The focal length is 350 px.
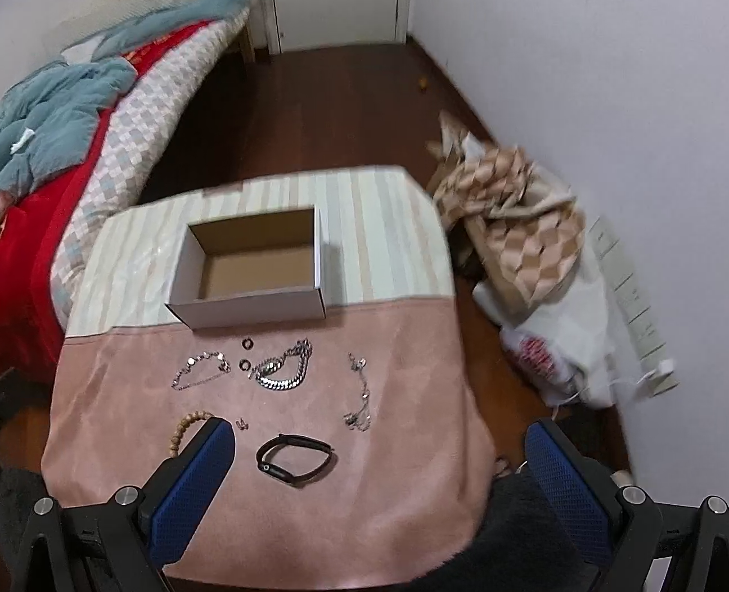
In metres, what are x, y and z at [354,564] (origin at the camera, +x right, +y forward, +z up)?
(-0.014, 0.267, -0.263)

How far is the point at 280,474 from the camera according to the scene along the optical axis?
308 mm

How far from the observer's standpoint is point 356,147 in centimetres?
126.3

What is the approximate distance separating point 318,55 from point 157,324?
209.3 centimetres

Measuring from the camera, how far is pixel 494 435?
2.418 ft

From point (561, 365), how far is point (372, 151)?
100.6 centimetres

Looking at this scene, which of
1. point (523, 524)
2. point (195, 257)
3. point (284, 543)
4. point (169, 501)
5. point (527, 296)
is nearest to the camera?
point (169, 501)

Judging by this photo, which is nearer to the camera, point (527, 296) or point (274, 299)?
point (274, 299)

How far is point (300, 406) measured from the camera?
1.162ft

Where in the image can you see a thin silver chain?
[199,369]

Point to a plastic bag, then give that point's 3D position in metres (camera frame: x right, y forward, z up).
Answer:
(551, 355), at (0.386, 0.636, -0.119)

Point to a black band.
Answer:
[295,459]

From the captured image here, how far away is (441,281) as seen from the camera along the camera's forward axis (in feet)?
1.436

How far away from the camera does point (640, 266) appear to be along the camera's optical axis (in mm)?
577

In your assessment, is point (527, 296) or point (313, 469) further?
point (527, 296)

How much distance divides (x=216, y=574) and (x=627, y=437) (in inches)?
34.84

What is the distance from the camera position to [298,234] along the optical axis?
443 mm

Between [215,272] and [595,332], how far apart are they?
0.745 metres

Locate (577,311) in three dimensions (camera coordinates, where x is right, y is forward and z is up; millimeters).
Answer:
(486, 687, -29)

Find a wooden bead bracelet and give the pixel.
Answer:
(187, 430)

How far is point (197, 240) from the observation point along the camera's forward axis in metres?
0.424

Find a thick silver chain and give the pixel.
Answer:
(282, 369)

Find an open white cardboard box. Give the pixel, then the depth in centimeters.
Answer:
[252,271], 44.0 centimeters
